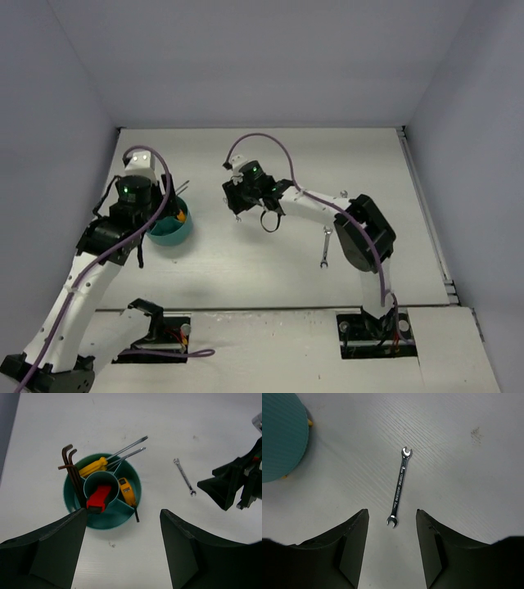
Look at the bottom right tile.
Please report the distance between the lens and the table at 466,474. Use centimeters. 20.3 cm
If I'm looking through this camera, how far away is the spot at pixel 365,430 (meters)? 0.222 m
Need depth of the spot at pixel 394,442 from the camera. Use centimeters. 21.6 cm
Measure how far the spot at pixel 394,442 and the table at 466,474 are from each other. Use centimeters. 10.2 cm
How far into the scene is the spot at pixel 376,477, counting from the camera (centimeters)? 22.1 cm
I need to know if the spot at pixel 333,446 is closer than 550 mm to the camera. yes
